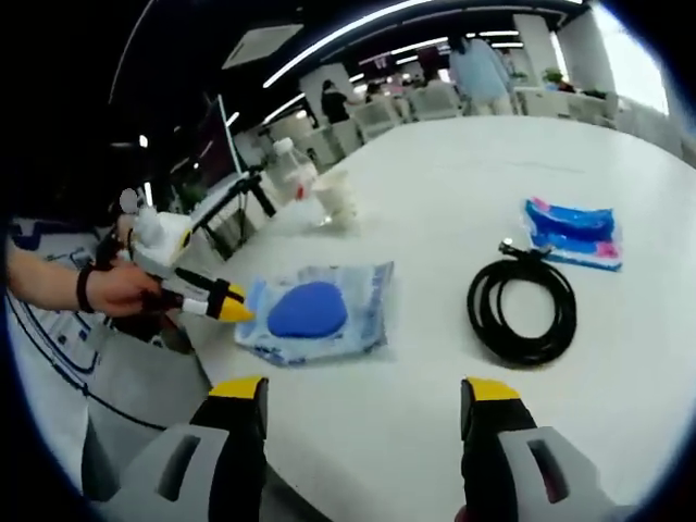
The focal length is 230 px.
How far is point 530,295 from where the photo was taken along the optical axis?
6.63 inches

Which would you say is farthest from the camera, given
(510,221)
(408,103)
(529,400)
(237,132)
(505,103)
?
(237,132)

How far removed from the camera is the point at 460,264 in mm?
229

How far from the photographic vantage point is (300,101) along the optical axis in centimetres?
350.2

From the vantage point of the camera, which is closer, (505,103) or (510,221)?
(510,221)

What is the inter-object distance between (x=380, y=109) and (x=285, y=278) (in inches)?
106.49

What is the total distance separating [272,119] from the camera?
144.37 inches

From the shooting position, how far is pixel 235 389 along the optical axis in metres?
0.08

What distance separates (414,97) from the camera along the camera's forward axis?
6.584 ft

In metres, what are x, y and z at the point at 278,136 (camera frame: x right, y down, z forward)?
(-1.561, -2.684, 3.800)

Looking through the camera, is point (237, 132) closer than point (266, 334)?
No

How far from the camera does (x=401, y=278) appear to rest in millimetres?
250

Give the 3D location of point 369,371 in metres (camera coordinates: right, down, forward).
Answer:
(0.010, 0.086, 0.186)

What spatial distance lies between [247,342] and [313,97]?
469.6 cm

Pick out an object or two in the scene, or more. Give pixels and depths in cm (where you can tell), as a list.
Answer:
- small blue tissue packet (573,232)
- coiled black cable (522,305)
- pack (315,310): 24.9 cm

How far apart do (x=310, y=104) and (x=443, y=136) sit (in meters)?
4.23

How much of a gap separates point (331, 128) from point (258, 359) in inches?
143.81

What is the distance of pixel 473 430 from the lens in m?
0.06
